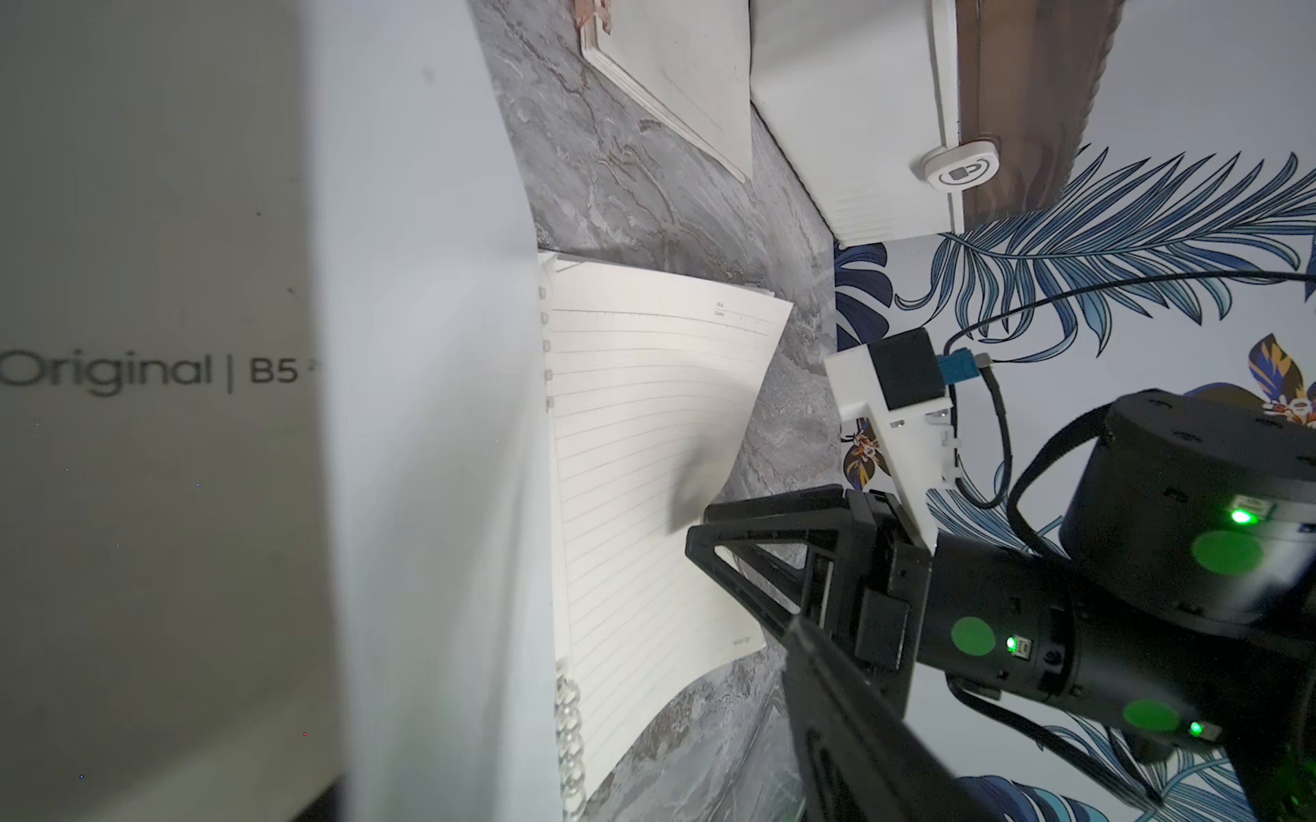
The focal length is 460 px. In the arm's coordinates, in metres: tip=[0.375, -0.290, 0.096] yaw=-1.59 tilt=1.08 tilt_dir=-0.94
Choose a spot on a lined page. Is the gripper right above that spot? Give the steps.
Lined page: at (660, 344)
Going straight down, the gripper lands at: (434, 582)
Error right in the picture: about 0.118 m
Error up in the picture: about 0.086 m
Picture right, in the arm's axes = (cos(yaw), sin(yaw)) = (cos(-1.59), sin(-1.59)) = (-0.019, -1.000)
Picture up, in the arm's axes = (-sin(yaw), cos(yaw)) = (1.000, -0.019)
Move = error right * picture right + error up * picture up = 0.118 * (-0.019, -1.000) + 0.086 * (1.000, -0.019) = (0.084, -0.120) m
Target = tip + move = (0.375, -0.290) + (0.084, -0.120) = (0.459, -0.410) m
Distance to move = sqrt(0.084^2 + (-0.120)^2) = 0.146 m
Lined up (within 0.02 m)? 0.146 >= 0.02, so no
